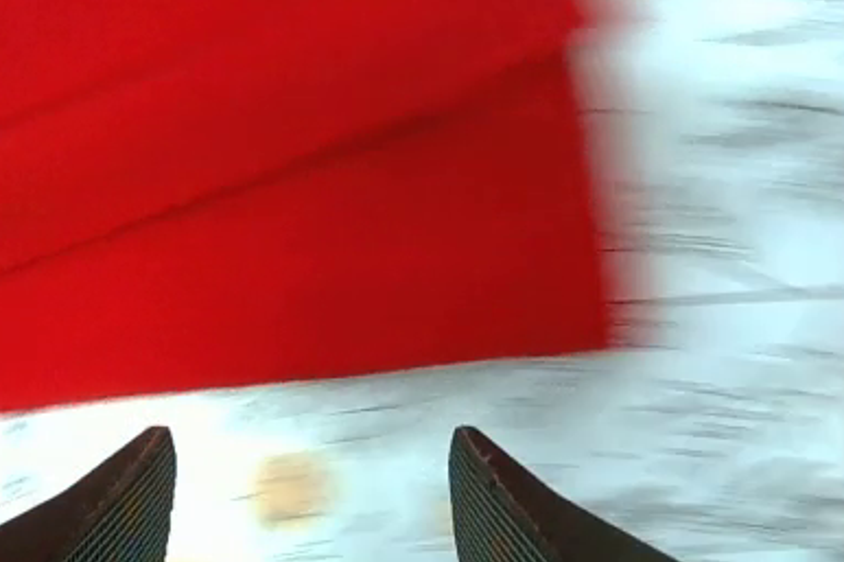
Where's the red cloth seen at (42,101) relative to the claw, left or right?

Should be left.

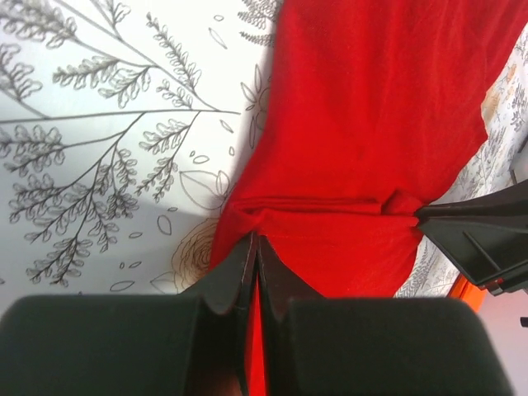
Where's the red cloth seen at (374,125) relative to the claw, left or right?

Should be right.

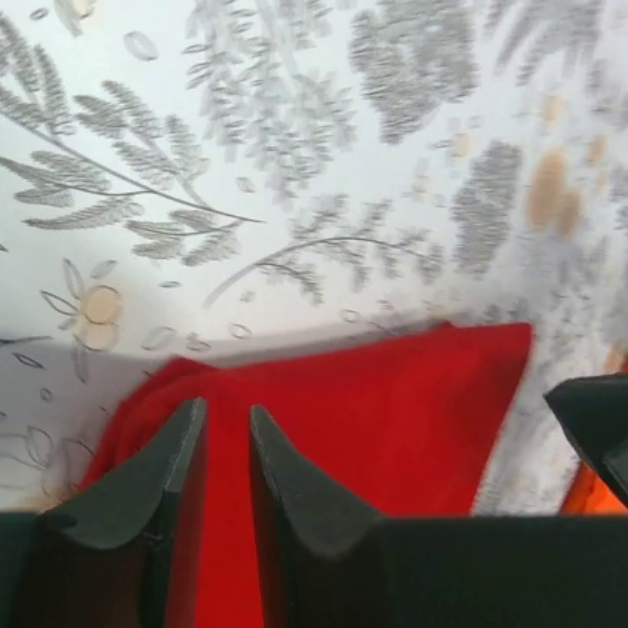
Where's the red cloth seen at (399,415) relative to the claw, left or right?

Should be right.

